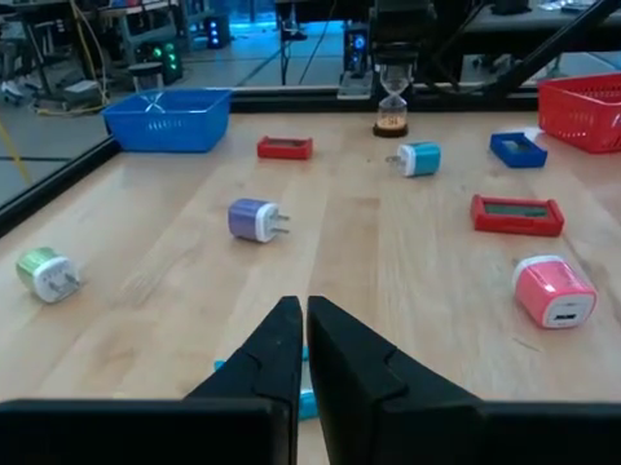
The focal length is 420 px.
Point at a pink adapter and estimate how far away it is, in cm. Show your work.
Position in the image: (555, 295)
Endpoints: (529, 315), (573, 271)
Apparent span = sqrt((573 - 529)**2 + (315 - 271)**2) = 62 px
Physical span ~ 3.6 cm
Distance = focal length * physical span / apparent span = 420 * 3.6 / 62 = 24.4 cm
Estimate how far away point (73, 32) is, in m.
3.867
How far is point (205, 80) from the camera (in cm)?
394.0
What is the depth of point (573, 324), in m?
0.244
